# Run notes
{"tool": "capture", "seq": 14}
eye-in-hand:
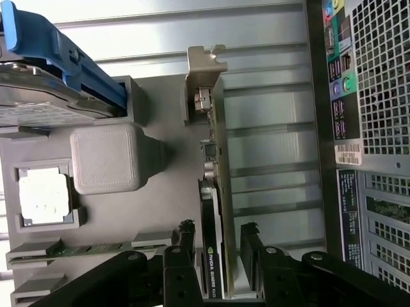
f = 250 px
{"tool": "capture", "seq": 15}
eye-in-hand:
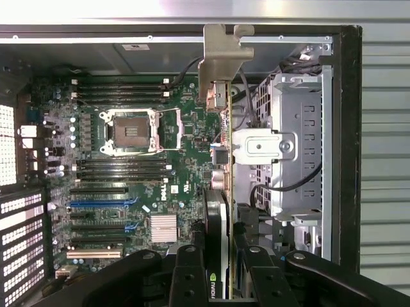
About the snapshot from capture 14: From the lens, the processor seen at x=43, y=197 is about 0.225 m away.
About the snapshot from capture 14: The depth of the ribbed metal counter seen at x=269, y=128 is 0.249 m.
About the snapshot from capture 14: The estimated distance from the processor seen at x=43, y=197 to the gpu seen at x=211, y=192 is 0.159 m.
